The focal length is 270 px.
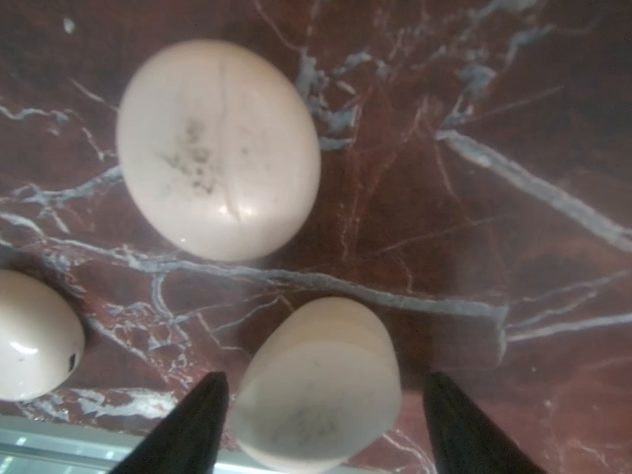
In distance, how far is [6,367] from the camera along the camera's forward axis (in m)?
0.096

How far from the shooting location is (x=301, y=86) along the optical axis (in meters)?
0.070

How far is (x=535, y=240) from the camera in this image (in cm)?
7.7

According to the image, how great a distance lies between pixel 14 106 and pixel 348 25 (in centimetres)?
10.2

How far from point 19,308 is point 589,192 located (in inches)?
7.10

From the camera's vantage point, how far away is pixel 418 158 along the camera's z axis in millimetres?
73

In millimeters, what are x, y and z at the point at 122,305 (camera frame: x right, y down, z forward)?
(-76, 25, 107)

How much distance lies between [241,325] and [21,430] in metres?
0.151

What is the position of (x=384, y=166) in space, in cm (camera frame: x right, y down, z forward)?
(1.9, -1.9, 7.5)

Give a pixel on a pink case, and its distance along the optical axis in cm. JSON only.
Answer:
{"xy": [316, 410], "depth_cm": 7.6}

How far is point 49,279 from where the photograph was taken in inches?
4.19

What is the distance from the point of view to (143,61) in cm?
7.3

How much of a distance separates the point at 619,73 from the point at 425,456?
14.1cm

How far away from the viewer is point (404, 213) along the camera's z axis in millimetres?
79

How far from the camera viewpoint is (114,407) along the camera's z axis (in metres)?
0.132

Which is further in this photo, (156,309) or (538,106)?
(156,309)

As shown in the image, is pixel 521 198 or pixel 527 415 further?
pixel 527 415

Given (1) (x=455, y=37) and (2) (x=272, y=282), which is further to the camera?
(2) (x=272, y=282)
